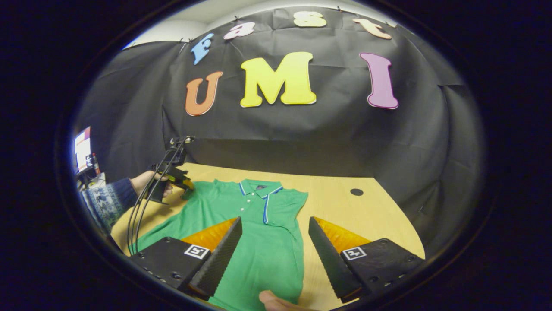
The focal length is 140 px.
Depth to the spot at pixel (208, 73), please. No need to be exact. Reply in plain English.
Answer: The camera is separated from the spot at pixel (208, 73) by 23 inches.
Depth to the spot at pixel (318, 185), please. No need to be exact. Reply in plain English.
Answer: The camera is separated from the spot at pixel (318, 185) by 21 inches.
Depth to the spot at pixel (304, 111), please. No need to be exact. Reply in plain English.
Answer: The camera is separated from the spot at pixel (304, 111) by 21 inches.
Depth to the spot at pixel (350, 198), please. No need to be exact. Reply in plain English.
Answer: The camera is separated from the spot at pixel (350, 198) by 17 inches.
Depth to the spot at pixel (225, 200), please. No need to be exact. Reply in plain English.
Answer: The camera is separated from the spot at pixel (225, 200) by 17 inches.
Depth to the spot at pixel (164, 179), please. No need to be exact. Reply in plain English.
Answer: The camera is separated from the spot at pixel (164, 179) by 12 inches.
